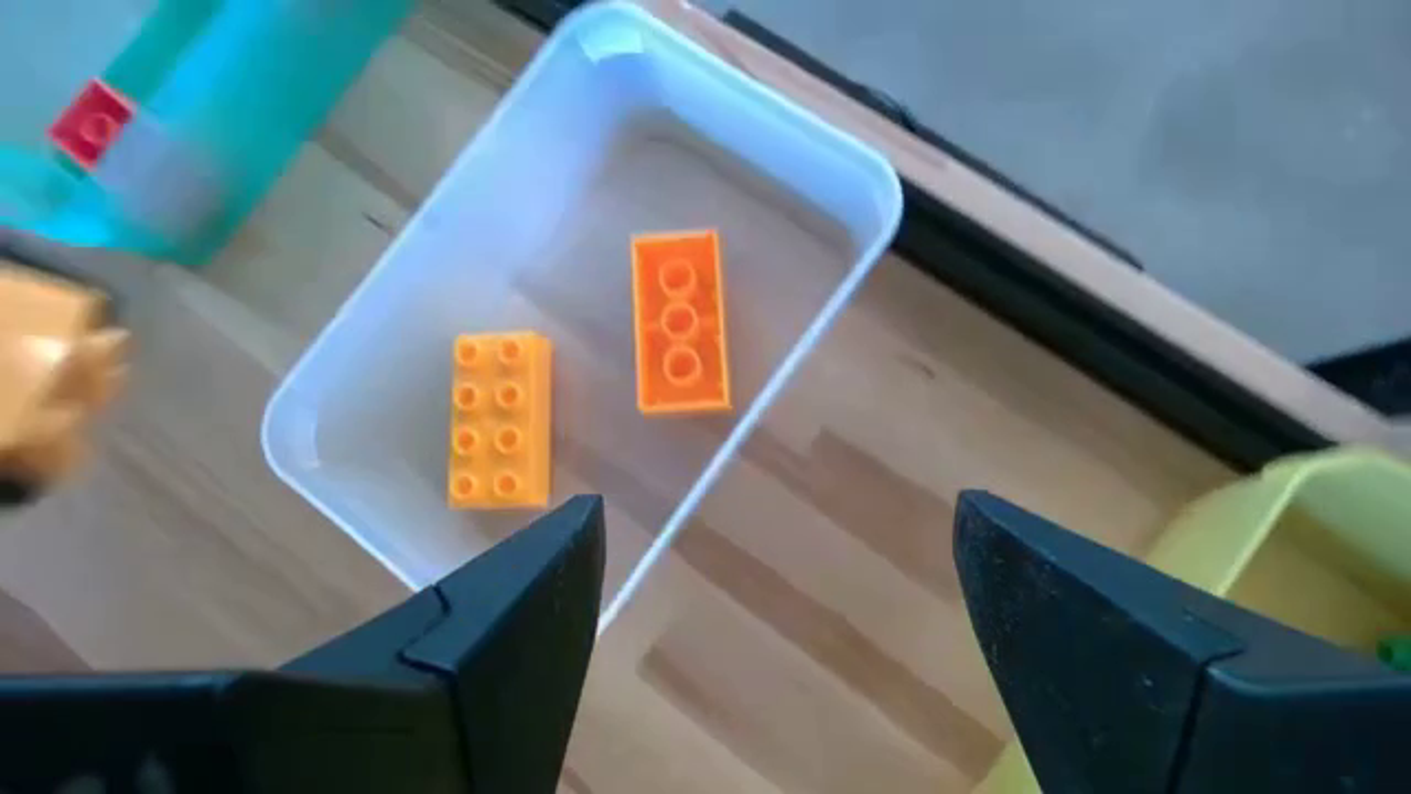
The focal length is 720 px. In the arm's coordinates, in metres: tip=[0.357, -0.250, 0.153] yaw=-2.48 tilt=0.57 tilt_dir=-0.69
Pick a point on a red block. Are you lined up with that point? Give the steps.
Red block: at (84, 131)
Spot straight below the gripper: (810, 534)
Offset right in the picture ≈ -0.298 m
Offset up in the picture ≈ 0.165 m
Picture right, in the arm's axes = (cos(yaw), sin(yaw)) = (cos(-2.48), sin(-2.48)) = (-0.789, -0.614)
Picture up, in the arm's axes = (-sin(yaw), cos(yaw)) = (0.614, -0.789)
Move = offset right × picture right + offset up × picture up = -0.298 × (-0.789, -0.614) + 0.165 × (0.614, -0.789) = (0.336, 0.053) m
Goal = tip + move = (0.357, -0.250) + (0.336, 0.053) = (0.693, -0.197) m
Distance to move = √(0.336² + 0.053²) = 0.340 m
Lined up (within 0.02 m)? 0.340 ≥ 0.02, so no
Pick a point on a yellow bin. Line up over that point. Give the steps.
Yellow bin: at (1290, 541)
Spot straight below the gripper: (810, 534)
Offset right in the picture ≈ 0.163 m
Offset up in the picture ≈ -0.003 m
Picture right, in the arm's axes = (cos(yaw), sin(yaw)) = (cos(-2.48), sin(-2.48)) = (-0.789, -0.614)
Picture up, in the arm's axes = (-sin(yaw), cos(yaw)) = (0.614, -0.789)
Move = offset right × picture right + offset up × picture up = 0.163 × (-0.789, -0.614) + (-0.003) × (0.614, -0.789) = (-0.130, -0.098) m
Goal = tip + move = (0.357, -0.250) + (-0.130, -0.098) = (0.227, -0.348) m
Distance to move = √((-0.130)² + (-0.098)²) = 0.163 m
Already lined up (within 0.02 m)? 0.163 ≥ 0.02, so no
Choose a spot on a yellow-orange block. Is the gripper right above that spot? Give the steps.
Yellow-orange block: at (497, 466)
Spot straight below the gripper: (810, 534)
Offset right in the picture ≈ -0.110 m
Offset up in the picture ≈ 0.023 m
Picture right, in the arm's axes = (cos(yaw), sin(yaw)) = (cos(-2.48), sin(-2.48)) = (-0.789, -0.614)
Picture up, in the arm's axes = (-sin(yaw), cos(yaw)) = (0.614, -0.789)
Move = offset right × picture right + offset up × picture up = -0.110 × (-0.789, -0.614) + 0.023 × (0.614, -0.789) = (0.101, 0.049) m
Goal = tip + move = (0.357, -0.250) + (0.101, 0.049) = (0.458, -0.201) m
Distance to move = √(0.101² + 0.049²) = 0.112 m
Lined up (within 0.02 m)? 0.112 ≥ 0.02, so no
